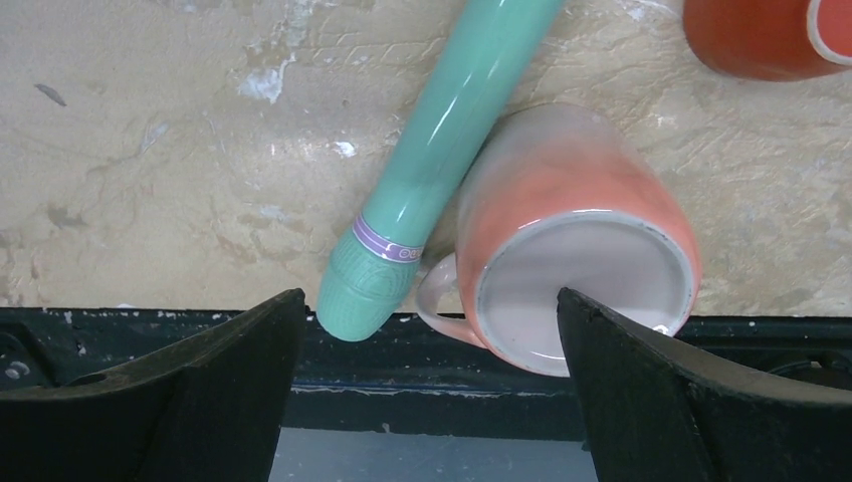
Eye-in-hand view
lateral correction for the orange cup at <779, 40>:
right
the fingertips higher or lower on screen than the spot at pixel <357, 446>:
higher
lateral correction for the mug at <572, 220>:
right
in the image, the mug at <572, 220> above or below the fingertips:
above
